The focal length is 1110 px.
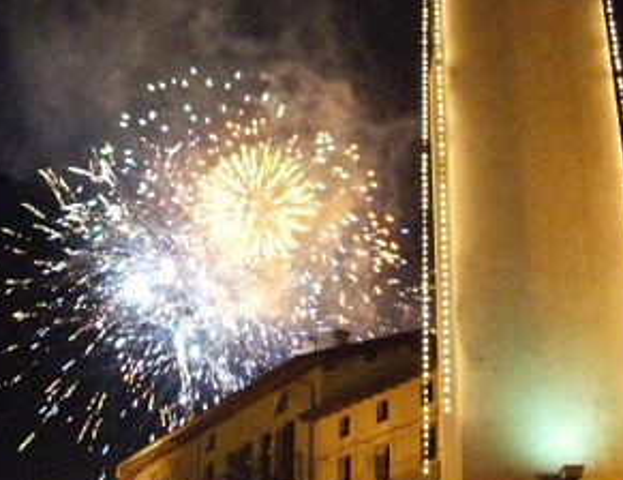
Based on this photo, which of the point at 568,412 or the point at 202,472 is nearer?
the point at 568,412

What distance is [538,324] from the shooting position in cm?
1186

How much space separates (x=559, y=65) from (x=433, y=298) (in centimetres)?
315

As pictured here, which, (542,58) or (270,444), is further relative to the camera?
(270,444)

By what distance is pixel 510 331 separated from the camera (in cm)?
1184

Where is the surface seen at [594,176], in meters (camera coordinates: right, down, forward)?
(3.19, -0.71, 12.46)

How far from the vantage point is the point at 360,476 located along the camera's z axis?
27438 millimetres

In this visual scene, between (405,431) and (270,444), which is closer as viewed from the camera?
(405,431)

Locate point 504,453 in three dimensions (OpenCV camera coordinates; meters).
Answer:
(1.94, 2.13, 11.42)

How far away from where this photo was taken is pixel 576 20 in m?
13.2

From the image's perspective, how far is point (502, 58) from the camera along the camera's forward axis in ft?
42.4

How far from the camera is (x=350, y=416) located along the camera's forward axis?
28609 millimetres

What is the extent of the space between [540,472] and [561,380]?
984mm

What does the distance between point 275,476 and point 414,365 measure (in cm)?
505

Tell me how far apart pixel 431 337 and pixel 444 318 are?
9.07 ft

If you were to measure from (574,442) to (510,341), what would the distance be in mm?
1184

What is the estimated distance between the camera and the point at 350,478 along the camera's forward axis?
27878 mm

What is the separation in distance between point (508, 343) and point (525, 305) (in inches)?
18.3

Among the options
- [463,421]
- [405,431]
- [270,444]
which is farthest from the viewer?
[270,444]

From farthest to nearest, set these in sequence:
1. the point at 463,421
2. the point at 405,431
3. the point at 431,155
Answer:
the point at 405,431
the point at 431,155
the point at 463,421

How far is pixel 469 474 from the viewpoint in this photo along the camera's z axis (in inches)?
445

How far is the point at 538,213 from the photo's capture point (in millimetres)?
12267

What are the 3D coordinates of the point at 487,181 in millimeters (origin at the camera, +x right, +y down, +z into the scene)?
(1967, -662, 12395)
